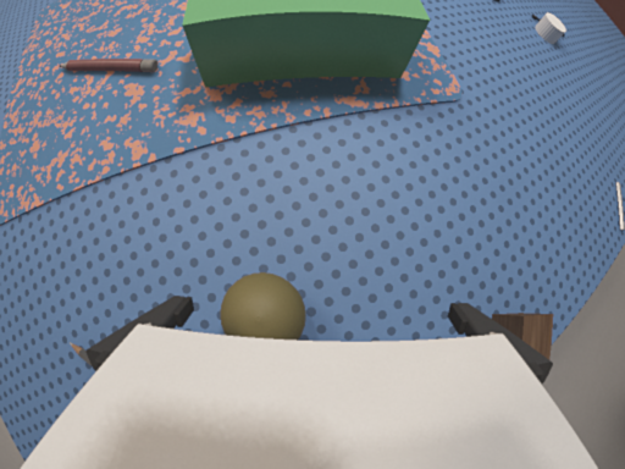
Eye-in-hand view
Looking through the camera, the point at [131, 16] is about 21.6 cm away.
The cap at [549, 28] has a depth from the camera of 23.8 cm.
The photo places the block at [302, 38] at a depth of 16.7 cm.
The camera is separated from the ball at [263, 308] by 13.7 cm.
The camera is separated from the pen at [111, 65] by 19.3 cm.
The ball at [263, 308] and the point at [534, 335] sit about 16.5 cm from each other.
